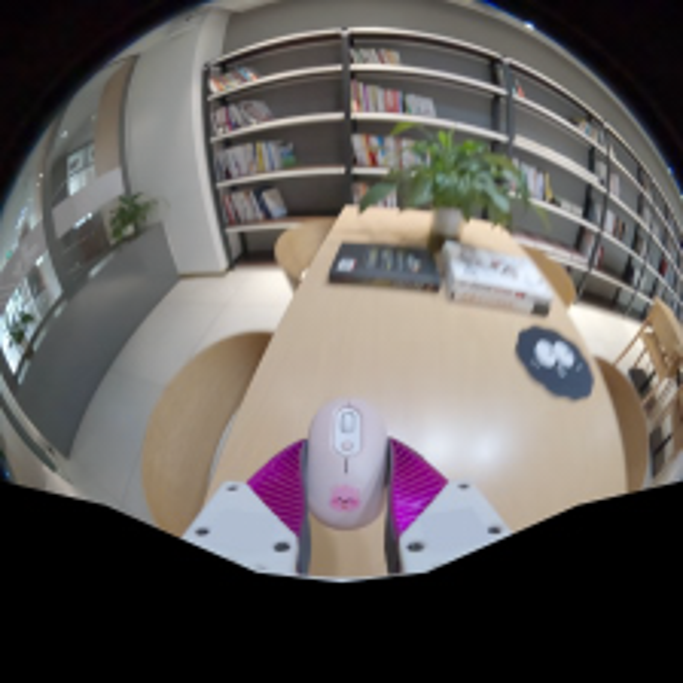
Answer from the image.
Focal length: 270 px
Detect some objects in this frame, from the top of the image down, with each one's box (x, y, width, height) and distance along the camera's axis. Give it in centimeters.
- green potted plant: [360, 122, 171, 131]; 48.5 cm
- white book: [262, 189, 25, 31]; 190.3 cm
- wooden chair: [274, 216, 61, 74]; 92.7 cm
- white book: [442, 241, 110, 73]; 52.2 cm
- black book: [329, 244, 113, 49]; 60.0 cm
- wooden chair: [524, 247, 52, 61]; 72.4 cm
- black round coaster: [515, 326, 80, 73]; 39.9 cm
- wooden chair: [143, 332, 128, 205]; 43.3 cm

